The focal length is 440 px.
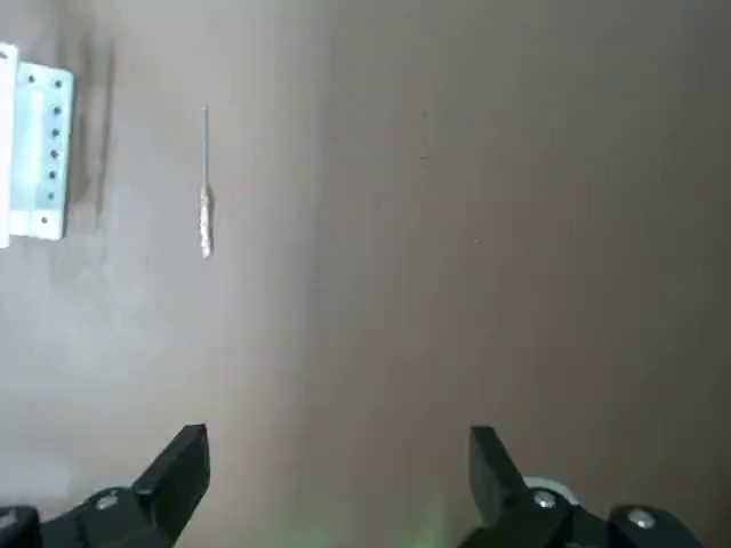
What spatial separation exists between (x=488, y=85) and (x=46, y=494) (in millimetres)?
875

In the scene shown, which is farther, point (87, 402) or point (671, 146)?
point (87, 402)

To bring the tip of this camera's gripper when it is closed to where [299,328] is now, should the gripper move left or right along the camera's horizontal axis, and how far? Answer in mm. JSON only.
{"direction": "left", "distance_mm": 87}

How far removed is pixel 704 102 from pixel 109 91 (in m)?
0.784

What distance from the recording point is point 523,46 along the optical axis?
0.568m

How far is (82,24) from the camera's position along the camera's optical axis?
0.563 metres

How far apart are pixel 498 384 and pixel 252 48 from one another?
22.40 inches

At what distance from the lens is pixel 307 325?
2.055ft

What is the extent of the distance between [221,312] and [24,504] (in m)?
0.434

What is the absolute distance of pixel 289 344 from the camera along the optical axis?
63.1cm

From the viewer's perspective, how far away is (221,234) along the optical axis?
0.606m

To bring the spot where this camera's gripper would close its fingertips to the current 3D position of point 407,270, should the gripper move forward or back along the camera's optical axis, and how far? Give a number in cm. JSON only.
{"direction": "forward", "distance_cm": 45.8}

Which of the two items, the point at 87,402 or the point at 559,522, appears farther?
the point at 87,402

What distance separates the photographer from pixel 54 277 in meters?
0.614

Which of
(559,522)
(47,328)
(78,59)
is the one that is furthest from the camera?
(47,328)

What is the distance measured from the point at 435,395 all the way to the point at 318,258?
261 millimetres

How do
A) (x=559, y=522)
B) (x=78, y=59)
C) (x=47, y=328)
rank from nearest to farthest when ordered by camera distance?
(x=559, y=522), (x=78, y=59), (x=47, y=328)

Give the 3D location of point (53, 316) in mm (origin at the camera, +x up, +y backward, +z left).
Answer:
(-58, -623, 446)

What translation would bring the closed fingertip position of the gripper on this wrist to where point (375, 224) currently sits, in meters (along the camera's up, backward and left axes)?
(0.125, -0.448, -0.020)

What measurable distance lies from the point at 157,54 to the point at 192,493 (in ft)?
1.986

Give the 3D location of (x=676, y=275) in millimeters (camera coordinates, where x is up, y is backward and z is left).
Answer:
(0, -616, -435)

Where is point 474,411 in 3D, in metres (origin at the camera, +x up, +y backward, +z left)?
(-0.199, -0.647, -0.158)

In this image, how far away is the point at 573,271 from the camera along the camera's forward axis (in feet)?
2.017

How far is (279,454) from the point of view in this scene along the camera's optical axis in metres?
0.657

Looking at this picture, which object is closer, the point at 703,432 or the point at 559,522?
the point at 559,522

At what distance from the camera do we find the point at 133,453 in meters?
0.657

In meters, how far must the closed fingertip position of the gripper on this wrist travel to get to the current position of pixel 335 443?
0.537
